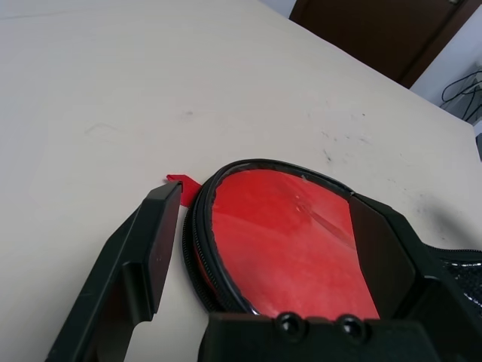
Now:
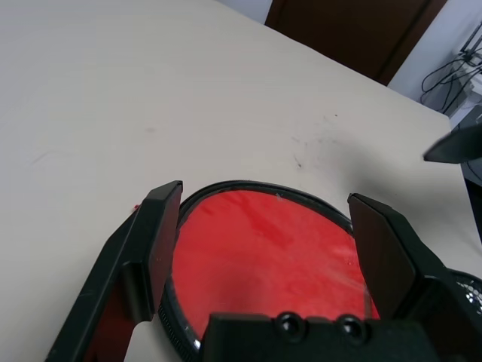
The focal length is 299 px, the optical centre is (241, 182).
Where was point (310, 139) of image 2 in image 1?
[339, 134]
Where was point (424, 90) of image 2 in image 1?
[444, 100]
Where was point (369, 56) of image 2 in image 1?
[391, 61]
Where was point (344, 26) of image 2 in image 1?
[369, 28]
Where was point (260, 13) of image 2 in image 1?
[286, 9]
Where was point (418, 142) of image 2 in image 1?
[443, 147]
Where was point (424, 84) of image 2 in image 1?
[444, 93]
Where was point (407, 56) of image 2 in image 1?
[430, 63]
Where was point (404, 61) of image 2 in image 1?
[426, 68]
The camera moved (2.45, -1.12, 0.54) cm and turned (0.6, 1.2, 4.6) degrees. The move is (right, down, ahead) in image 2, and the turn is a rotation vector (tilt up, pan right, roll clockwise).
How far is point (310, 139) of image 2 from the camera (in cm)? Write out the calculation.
Same point in image 1: (339, 134)
Lens distortion: small
Without the rotation = (339, 134) rotated by (-0.6, -1.2, -4.6) degrees = (328, 130)
Disparity in x = 328 - 310 = 18 px
Pixels from centre = 328 - 241 = 87 px
Depth = (focal length × move right - pixels from centre × move ahead) / disparity = (299 × 2.45 - 87 × 0.54) / 18 = (732.55 - 46.98) / 18 = 685.57 / 18 = 38.1 cm
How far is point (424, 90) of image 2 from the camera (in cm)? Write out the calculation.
Same point in image 1: (444, 100)
Lens distortion: small
Without the rotation = (444, 100) rotated by (-0.6, -1.2, -4.6) degrees = (427, 89)
Disparity in x = 427 - 424 = 3 px, too small to triangulate
Depth ≈ 175.3 cm
